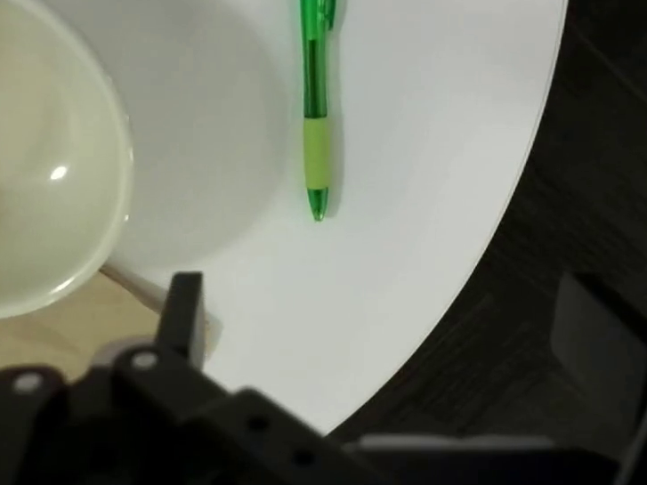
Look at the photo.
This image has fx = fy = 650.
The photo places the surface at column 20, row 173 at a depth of twenty-seven centimetres.
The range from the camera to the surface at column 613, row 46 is one hundred six centimetres.
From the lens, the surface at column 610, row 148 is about one hundred fourteen centimetres away.
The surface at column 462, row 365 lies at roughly one hundred thirty-two centimetres from the camera.
